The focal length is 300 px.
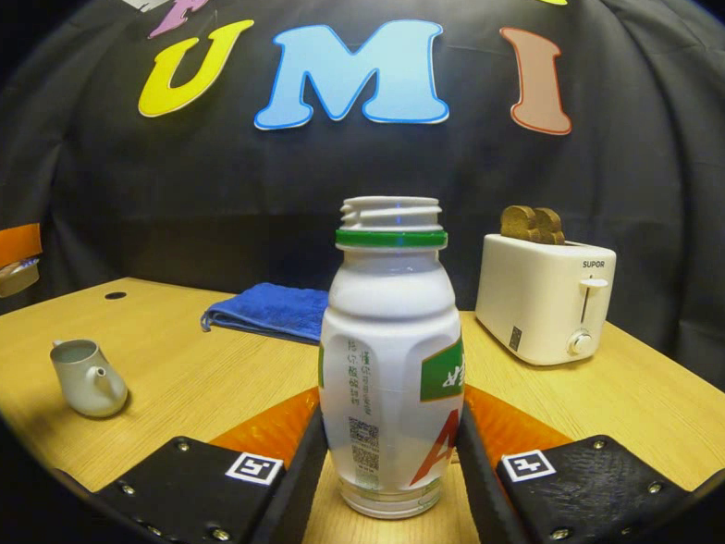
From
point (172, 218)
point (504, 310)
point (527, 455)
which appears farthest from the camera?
point (172, 218)

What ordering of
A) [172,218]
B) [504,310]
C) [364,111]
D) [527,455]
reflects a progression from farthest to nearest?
[172,218] → [364,111] → [504,310] → [527,455]

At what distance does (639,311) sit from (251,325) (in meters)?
0.794

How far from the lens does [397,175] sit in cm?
46.6

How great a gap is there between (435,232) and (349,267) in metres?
0.030

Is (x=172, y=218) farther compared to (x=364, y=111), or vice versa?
(x=172, y=218)

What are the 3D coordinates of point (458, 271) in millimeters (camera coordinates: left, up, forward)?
(-170, 0, 504)

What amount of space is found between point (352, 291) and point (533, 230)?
0.330 metres

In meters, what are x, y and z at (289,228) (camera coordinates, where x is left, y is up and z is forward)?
(0.132, 0.086, 0.514)

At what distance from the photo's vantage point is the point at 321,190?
1.594ft

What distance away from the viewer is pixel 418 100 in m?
0.425

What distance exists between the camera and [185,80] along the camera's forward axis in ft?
1.457

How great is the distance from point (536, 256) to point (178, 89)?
79.5cm

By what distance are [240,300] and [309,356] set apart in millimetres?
176

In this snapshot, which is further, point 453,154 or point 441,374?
point 453,154

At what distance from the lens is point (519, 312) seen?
0.320 m

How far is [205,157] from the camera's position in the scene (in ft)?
1.607

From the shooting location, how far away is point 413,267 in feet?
0.283

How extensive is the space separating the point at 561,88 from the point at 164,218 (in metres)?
0.912

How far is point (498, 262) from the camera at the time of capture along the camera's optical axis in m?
0.382

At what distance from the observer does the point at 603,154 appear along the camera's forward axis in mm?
405

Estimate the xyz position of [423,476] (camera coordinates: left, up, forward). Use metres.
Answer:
(-0.023, -0.100, 0.096)

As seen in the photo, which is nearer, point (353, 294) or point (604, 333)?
point (353, 294)
